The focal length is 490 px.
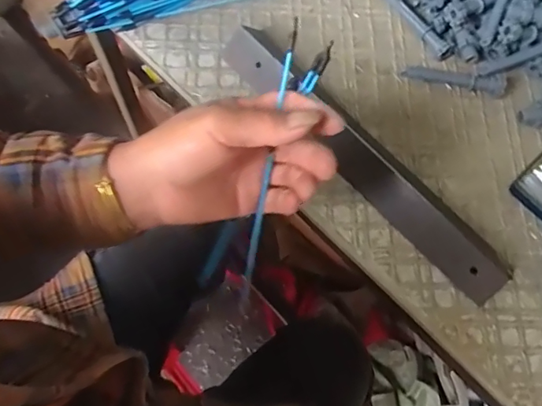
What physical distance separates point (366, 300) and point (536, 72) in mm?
656

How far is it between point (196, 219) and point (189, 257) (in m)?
0.25

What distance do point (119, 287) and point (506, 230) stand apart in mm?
400

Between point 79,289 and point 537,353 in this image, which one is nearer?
point 537,353

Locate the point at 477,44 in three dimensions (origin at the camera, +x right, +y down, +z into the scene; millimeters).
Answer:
(197, -152, 466)

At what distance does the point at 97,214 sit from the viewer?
311 millimetres

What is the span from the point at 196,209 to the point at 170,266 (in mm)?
257

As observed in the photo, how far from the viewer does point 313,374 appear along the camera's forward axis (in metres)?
0.58

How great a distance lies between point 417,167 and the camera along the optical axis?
44.1 centimetres

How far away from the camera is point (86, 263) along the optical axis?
552mm

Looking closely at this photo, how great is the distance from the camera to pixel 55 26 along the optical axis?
1.419 ft

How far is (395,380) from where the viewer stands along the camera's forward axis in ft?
3.29

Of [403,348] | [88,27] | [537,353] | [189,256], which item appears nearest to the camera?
[537,353]

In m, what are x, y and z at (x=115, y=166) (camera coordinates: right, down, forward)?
(-0.094, -0.022, 0.296)

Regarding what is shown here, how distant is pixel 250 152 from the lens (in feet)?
1.04

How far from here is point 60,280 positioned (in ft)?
1.81

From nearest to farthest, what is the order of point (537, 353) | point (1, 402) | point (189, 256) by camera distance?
point (1, 402), point (537, 353), point (189, 256)

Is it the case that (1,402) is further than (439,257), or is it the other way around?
(439,257)

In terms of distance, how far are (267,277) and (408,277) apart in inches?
30.21

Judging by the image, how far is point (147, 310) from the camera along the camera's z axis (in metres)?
0.54

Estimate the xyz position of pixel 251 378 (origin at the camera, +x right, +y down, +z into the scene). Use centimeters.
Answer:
(-2.4, 21.5, 59.6)

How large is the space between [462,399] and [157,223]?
818mm

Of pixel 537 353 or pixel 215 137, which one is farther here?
pixel 537 353
